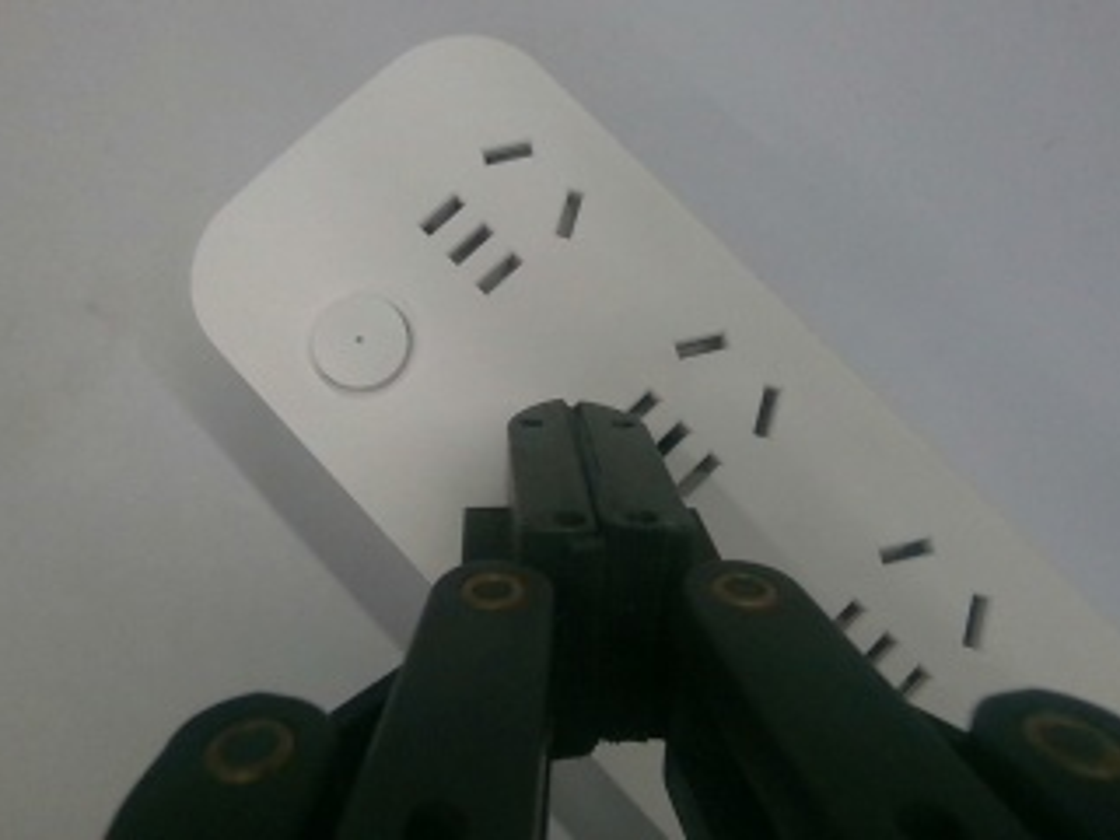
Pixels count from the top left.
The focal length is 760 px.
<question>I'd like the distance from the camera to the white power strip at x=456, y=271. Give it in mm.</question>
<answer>114 mm</answer>
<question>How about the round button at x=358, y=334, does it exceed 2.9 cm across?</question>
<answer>no</answer>
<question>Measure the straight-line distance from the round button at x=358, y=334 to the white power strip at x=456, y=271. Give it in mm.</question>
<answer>17 mm</answer>
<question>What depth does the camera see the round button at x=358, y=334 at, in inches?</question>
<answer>4 in</answer>
